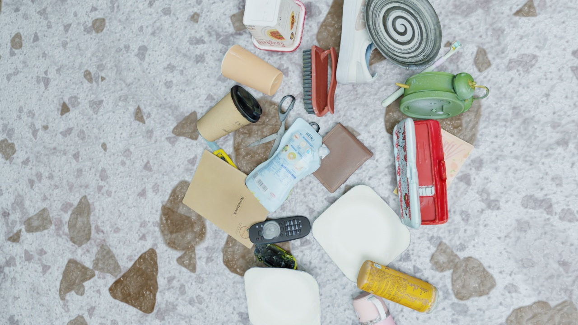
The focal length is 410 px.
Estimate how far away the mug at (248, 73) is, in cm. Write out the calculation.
Opposite edges: (223, 57), (280, 85)
Actual span across the line of sight ≈ 14.0 cm
Apparent span = sqrt((280 - 223)^2 + (85 - 57)^2) = 64 px
Distance from the camera = focal length * actual span / apparent span = 410 * 14.0 / 64 = 89.7 cm
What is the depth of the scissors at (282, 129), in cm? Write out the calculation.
Opposite edges: (289, 95), (251, 146)
Actual span across the line of sight ≈ 14.3 cm
Apparent span = sqrt((289 - 251)^2 + (146 - 95)^2) = 64 px
Distance from the camera = focal length * actual span / apparent span = 410 * 14.3 / 64 = 91.6 cm
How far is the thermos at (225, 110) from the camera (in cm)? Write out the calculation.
Opposite edges: (207, 140), (253, 96)
Actual span across the line of sight ≈ 14.3 cm
Apparent span = sqrt((253 - 207)^2 + (140 - 96)^2) = 64 px
Distance from the camera = focal length * actual span / apparent span = 410 * 14.3 / 64 = 91.6 cm
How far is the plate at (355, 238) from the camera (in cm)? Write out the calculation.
Opposite edges: (334, 202), (387, 265)
Actual span across the line of sight ≈ 17.0 cm
Apparent span = sqrt((387 - 334)^2 + (265 - 202)^2) = 82 px
Distance from the camera = focal length * actual span / apparent span = 410 * 17.0 / 82 = 85.0 cm
